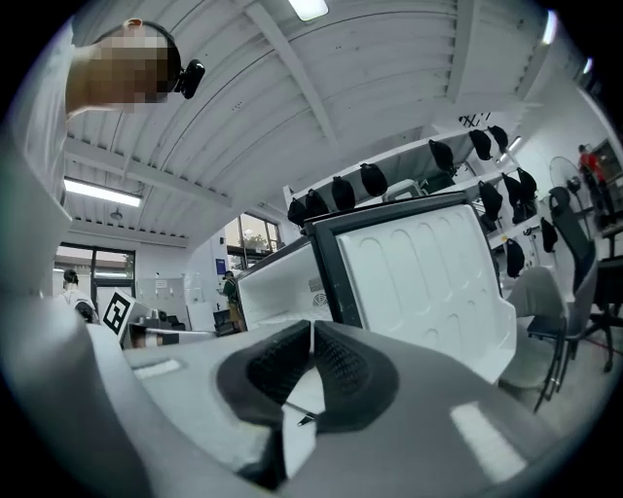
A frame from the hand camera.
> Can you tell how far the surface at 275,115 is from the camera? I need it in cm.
Maybe 127.9 centimeters.
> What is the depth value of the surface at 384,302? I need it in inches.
It's about 8.0 inches away.
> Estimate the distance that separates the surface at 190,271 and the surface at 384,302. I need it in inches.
The distance is about 159.2 inches.
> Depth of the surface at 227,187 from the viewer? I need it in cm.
The depth is 210.7 centimeters.
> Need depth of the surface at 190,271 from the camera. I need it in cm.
The camera is 286.9 centimeters from the surface at 190,271.
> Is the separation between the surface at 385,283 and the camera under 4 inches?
No
